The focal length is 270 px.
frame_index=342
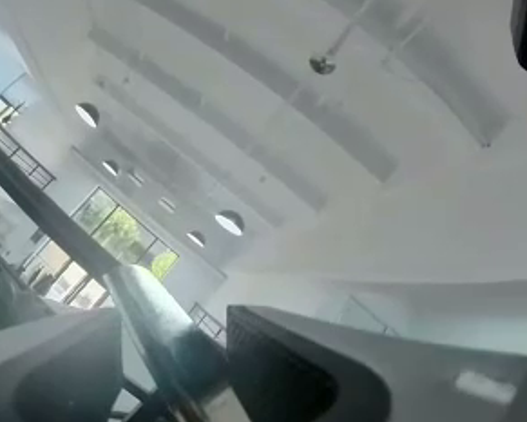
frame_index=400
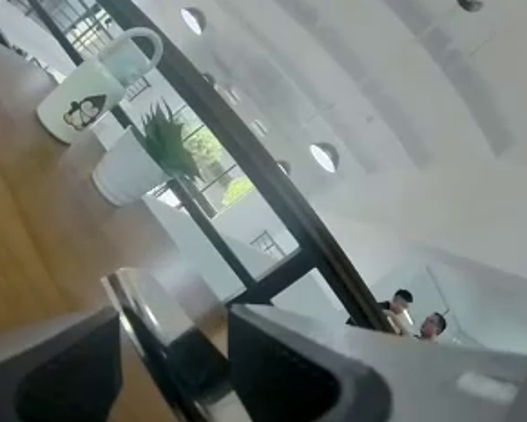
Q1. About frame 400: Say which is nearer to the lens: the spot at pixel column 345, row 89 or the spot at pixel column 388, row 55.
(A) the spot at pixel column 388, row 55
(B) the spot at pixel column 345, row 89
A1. A

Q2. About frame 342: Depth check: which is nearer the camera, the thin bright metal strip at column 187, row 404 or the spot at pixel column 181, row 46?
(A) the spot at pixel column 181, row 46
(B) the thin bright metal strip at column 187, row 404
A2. B

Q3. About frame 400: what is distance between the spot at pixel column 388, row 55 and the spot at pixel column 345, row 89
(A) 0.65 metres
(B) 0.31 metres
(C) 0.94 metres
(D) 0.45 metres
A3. C

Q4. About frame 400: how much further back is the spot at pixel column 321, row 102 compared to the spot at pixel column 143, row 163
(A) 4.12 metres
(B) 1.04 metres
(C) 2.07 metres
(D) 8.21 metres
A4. A

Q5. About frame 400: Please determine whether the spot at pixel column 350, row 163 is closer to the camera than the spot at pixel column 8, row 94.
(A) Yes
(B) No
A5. B

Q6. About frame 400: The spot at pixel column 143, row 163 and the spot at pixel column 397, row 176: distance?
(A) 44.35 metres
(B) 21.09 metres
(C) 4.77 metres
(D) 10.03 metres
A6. C

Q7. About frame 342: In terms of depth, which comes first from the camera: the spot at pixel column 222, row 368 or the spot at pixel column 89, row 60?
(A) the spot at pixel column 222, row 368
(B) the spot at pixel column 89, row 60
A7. A

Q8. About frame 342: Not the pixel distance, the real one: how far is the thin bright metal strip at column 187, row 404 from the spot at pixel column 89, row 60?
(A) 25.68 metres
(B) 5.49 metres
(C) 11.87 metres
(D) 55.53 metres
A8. B

